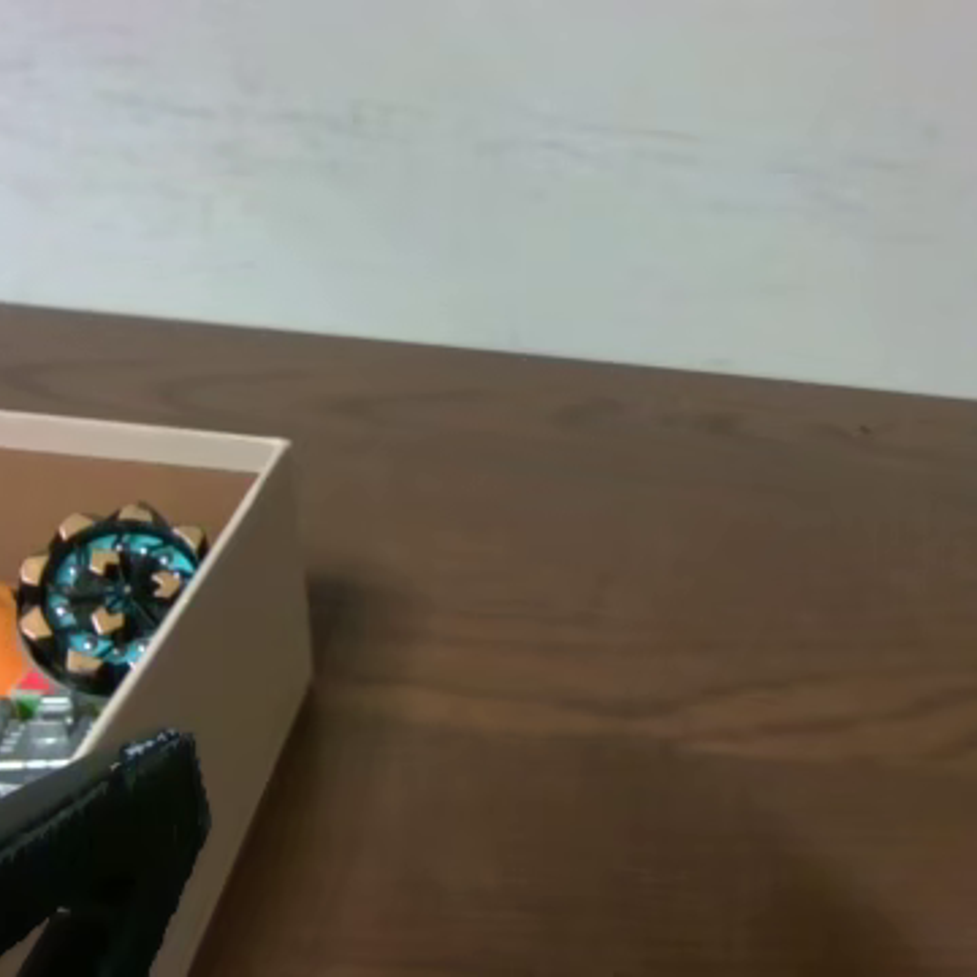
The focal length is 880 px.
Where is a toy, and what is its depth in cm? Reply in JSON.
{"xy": [109, 573], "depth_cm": 22.4}
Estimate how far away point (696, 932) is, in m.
0.257
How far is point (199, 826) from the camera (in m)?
0.100
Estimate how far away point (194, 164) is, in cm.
55.2
